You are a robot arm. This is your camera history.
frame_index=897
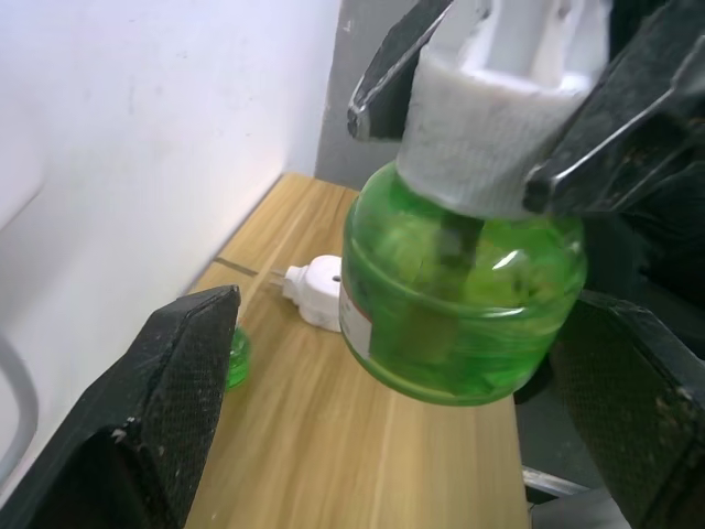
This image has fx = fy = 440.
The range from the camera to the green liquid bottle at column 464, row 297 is 7.2 centimetres.
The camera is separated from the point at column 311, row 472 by 27.9 centimetres.
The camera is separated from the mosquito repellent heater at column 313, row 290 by 36.0 centimetres.
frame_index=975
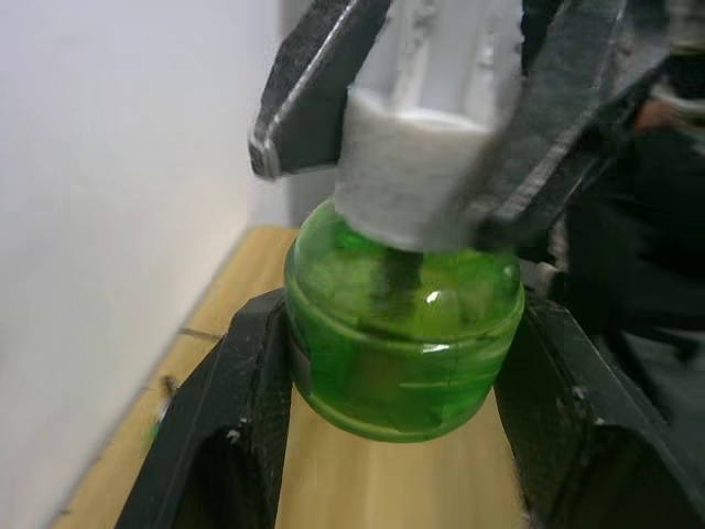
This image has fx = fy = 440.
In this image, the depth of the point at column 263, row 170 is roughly 6.2 centimetres.
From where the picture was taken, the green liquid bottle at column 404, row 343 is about 6.2 centimetres away.
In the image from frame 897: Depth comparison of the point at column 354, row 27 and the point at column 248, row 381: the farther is the point at column 354, row 27.
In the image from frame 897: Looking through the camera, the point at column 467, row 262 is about 7.1 centimetres away.
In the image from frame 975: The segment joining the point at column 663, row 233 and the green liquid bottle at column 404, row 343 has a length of 97.5 centimetres.
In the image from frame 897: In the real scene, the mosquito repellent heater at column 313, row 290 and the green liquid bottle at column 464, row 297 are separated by 29.4 centimetres, point to point.
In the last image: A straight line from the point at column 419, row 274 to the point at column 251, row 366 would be 2.8 centimetres long.
